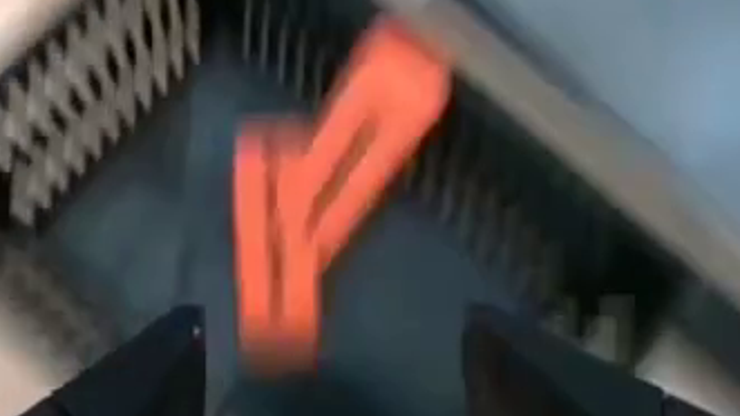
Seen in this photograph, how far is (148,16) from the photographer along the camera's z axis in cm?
18.7

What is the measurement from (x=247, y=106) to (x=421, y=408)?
10.1 cm

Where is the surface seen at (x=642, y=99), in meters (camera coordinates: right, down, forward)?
(0.084, -0.034, 0.238)

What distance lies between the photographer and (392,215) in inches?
8.38

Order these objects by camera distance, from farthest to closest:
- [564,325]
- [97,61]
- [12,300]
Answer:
[564,325] > [97,61] > [12,300]

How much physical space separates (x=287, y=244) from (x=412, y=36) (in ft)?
0.197

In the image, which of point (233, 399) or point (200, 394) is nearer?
point (200, 394)

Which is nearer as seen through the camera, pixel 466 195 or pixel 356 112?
pixel 356 112

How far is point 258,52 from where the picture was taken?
0.217 metres

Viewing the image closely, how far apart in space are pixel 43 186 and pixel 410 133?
99mm

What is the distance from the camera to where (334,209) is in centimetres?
18.6

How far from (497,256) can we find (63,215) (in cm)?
12.6

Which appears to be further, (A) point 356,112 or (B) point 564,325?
(B) point 564,325

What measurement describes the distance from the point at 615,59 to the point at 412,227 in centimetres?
8.8

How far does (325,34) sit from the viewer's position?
0.198 meters

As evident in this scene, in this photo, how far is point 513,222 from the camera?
0.205 meters

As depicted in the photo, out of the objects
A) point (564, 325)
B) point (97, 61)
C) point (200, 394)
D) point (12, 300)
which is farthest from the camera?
point (564, 325)

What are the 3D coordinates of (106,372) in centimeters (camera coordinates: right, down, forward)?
(-2.9, 1.8, 7.7)

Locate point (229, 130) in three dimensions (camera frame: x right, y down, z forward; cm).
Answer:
(-4.3, -2.3, 21.5)

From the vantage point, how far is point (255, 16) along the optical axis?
209mm

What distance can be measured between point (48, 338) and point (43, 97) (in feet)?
0.196

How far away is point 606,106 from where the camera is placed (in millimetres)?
236

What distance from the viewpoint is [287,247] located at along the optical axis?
186 millimetres
